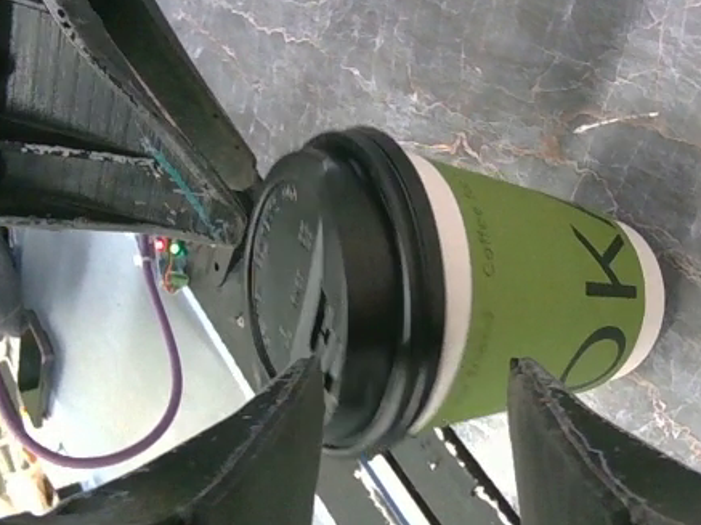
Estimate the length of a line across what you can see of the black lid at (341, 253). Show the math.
Actual size ≈ 8.1 cm
Endpoints: (328, 134), (363, 451)
Apparent size = √((363 - 328)² + (451 - 134)²) = 319 px
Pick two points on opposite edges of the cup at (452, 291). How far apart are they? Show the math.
Actual size ≈ 7.3 cm
Endpoints: (412, 155), (489, 415)
Apparent size = √((489 - 412)² + (415 - 155)²) = 271 px
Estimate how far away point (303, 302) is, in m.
0.178
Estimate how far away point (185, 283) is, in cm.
49.4
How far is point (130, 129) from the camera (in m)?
0.196
